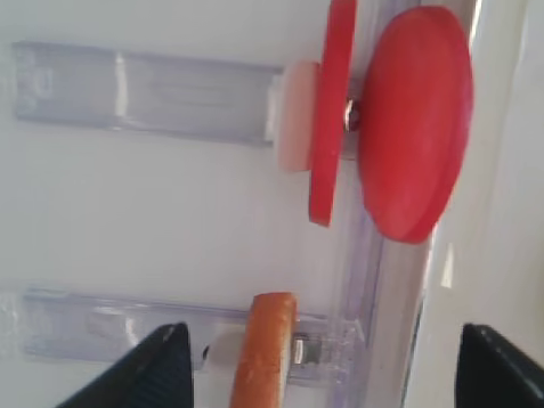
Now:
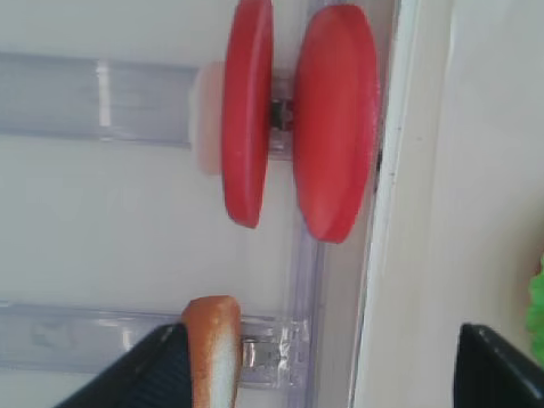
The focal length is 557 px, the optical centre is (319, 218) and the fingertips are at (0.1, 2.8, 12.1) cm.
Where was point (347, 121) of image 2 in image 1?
[440, 122]
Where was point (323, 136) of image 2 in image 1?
[407, 136]
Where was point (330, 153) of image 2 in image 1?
[416, 153]
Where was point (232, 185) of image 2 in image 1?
[320, 183]
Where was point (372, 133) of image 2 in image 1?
[466, 133]
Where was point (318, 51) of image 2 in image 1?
[401, 52]
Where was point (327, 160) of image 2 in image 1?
[413, 160]
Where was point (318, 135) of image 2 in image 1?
[401, 135]
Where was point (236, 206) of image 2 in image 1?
[320, 204]
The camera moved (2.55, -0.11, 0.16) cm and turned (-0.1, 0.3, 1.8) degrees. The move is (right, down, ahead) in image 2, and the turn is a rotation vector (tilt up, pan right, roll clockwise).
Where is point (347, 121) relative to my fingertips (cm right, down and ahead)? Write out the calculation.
Match in image 1: (440, 122)
Lens distortion: small
Without the rotation = (440, 122) rotated by (0.1, -0.3, -1.8) degrees = (434, 117)
Disparity in x = 434 - 347 = 87 px
Pixels from centre = 434 - 319 = 115 px
Depth = (focal length · move right - pixels from centre · move ahead) / disparity = (557 · 2.55 - 115 · 0.16) / 87 = (1420.35 - 18.4) / 87 = 1401.95 / 87 = 16.1 cm
Right of the camera = (x - centre x) · depth / focal length = (347 - 319) · 16.1 / 557 = 0.8 cm
Down from the camera = (y - centre y) · depth / focal length = (121 - 218) · 16.1 / 557 = -2.8 cm
Offset = (right, down, depth) - fingertips = (0.8, -2.8, 16.1) - (0.1, 2.8, 12.1) = (0.7, -5.6, 4.0) cm
Would closing now pinch that exact spot? no
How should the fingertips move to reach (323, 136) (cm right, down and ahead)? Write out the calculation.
Match in image 1: (407, 136)
Lens distortion: small
Without the rotation = (407, 136) rotated by (0.1, -0.3, -1.8) degrees = (401, 132)
Disparity in x = 401 - 323 = 78 px
Pixels from centre = 401 - 319 = 82 px
Depth = (focal length · move right - pixels from centre · move ahead) / disparity = (557 · 2.55 - 82 · 0.16) / 78 = (1420.35 - 13.12) / 78 = 1407.23 / 78 = 18.0 cm
Right of the camera = (x - centre x) · depth / focal length = (323 - 319) · 18.0 / 557 = 0.1 cm
Down from the camera = (y - centre y) · depth / focal length = (136 - 218) · 18.0 / 557 = -2.6 cm
Offset = (right, down, depth) - fingertips = (0.1, -2.6, 18.0) - (0.1, 2.8, 12.1) = (0.0, -5.4, 5.9) cm
Would closing now pinch that exact spot? no
